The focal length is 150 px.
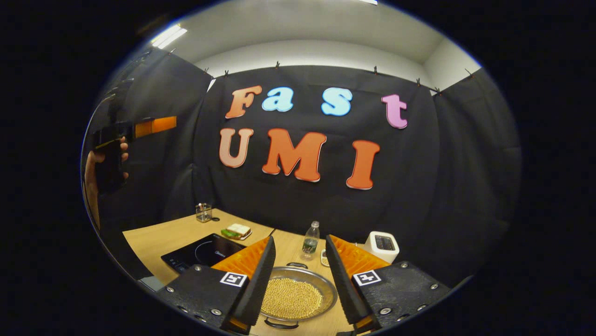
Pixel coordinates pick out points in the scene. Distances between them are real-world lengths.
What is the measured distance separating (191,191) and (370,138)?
4.418ft

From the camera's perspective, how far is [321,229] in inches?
32.77

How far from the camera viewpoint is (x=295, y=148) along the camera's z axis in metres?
0.851

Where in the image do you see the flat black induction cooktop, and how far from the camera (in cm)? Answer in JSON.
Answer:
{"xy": [198, 253], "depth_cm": 35.4}

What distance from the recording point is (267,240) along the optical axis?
0.441 feet

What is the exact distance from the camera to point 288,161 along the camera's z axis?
2.823ft

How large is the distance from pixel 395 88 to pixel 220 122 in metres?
1.295

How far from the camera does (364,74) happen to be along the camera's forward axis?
0.760 meters

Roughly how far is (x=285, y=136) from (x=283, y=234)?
0.647m

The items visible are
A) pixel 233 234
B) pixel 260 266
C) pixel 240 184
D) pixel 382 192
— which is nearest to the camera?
pixel 260 266

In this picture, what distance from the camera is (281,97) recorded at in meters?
0.867

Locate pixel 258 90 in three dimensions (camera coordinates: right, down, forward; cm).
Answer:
(-29.1, -65.7, 89.2)

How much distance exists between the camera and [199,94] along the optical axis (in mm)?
938

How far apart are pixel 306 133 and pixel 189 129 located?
0.959 metres

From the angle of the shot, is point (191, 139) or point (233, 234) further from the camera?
point (191, 139)

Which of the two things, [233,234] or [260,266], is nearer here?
[260,266]

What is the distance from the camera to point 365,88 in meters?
0.763

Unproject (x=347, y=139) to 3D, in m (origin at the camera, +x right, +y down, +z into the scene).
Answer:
(0.272, -0.203, 0.795)
